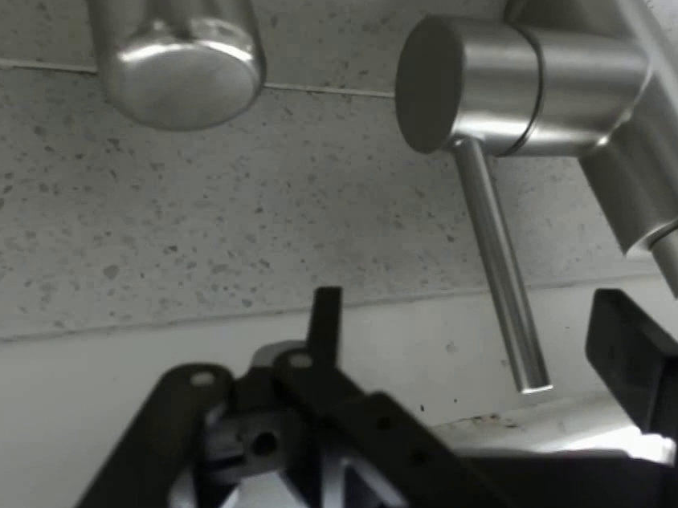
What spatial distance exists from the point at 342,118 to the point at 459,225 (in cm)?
6.9

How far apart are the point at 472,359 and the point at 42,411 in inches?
5.83

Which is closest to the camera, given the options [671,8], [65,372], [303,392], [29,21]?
[303,392]

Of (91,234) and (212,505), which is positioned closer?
(212,505)

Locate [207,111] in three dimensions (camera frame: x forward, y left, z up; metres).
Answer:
(0.156, 0.035, 0.038)

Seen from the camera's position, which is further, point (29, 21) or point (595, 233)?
point (595, 233)

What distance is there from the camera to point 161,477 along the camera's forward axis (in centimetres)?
8.7

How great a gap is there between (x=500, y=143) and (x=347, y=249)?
0.070 m

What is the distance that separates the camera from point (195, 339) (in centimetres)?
19.0

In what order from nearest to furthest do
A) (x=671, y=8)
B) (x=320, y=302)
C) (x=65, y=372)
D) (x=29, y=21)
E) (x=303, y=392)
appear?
1. (x=303, y=392)
2. (x=320, y=302)
3. (x=65, y=372)
4. (x=29, y=21)
5. (x=671, y=8)

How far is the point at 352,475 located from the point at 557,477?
33 mm

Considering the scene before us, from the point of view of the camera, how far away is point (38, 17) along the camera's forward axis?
0.196 metres

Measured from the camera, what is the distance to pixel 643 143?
0.196 m

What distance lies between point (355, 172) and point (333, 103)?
0.037 meters

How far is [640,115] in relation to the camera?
0.198 metres

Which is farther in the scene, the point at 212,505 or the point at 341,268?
the point at 341,268

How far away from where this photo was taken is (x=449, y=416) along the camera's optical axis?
215mm

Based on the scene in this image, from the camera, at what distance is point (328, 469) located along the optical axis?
0.336 feet

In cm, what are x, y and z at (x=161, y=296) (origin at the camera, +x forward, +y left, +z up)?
(19.1, 5.7, -1.4)

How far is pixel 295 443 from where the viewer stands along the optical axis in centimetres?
11.9

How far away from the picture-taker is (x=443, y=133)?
0.603ft

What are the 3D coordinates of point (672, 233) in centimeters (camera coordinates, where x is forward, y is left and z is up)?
(19.1, -11.0, 0.7)

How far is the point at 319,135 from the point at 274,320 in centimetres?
8.6
